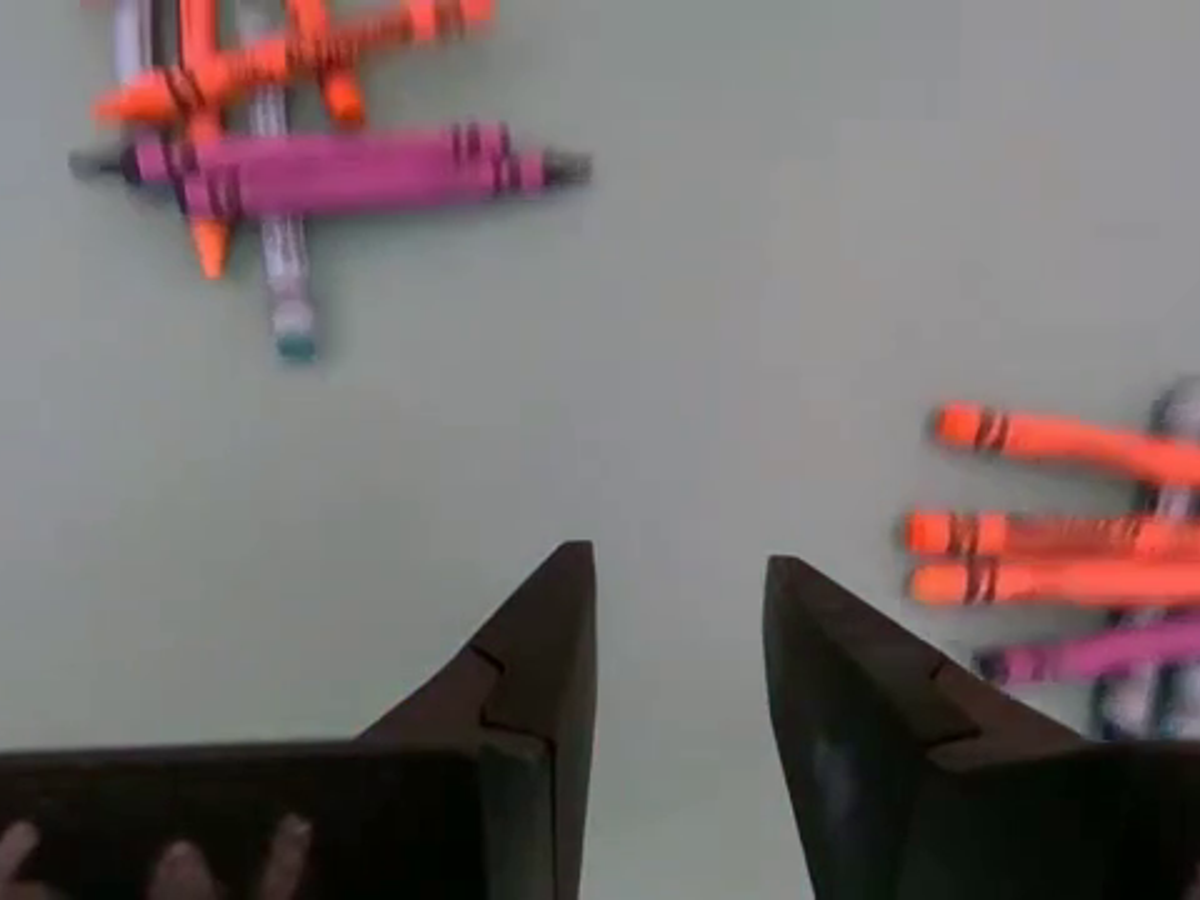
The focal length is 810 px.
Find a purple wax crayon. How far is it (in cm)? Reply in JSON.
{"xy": [331, 188], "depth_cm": 17.2}
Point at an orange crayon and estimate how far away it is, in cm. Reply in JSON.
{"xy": [1163, 461], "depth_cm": 17.5}
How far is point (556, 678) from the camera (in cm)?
7.0
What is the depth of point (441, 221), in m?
0.181
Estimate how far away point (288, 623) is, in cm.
15.7
